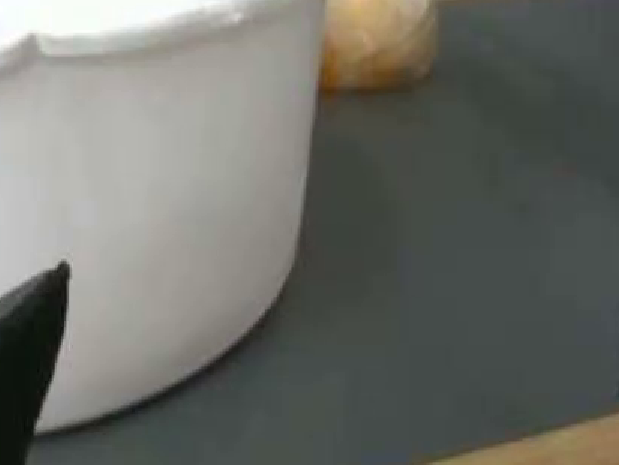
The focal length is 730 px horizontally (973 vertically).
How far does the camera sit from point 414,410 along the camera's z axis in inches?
8.59

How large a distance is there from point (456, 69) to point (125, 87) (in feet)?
1.025

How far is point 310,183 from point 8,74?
0.190 metres

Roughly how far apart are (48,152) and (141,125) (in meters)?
0.022

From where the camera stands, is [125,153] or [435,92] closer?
[125,153]

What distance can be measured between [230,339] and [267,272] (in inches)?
0.82

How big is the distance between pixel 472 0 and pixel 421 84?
171 mm

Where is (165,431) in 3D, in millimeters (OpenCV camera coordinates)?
(-43, 44, 212)

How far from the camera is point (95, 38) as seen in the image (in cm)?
16.0

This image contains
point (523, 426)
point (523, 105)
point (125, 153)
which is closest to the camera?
point (125, 153)

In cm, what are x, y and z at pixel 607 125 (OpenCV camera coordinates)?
(15.2, -4.1, 38.0)

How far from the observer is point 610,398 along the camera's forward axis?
222 mm

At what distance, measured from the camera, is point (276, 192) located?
0.229 meters

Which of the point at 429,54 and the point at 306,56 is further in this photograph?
the point at 429,54

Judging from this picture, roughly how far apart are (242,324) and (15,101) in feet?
0.323

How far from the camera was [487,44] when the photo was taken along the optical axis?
0.485 m

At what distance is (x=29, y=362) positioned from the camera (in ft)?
0.359

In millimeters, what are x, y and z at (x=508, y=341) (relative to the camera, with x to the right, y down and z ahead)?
(66, 27, 243)

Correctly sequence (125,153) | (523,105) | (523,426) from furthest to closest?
(523,105), (523,426), (125,153)

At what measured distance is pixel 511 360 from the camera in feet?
0.770

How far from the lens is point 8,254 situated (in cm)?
17.7

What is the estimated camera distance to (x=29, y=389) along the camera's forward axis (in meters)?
0.110

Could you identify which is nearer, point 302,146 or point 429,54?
point 302,146
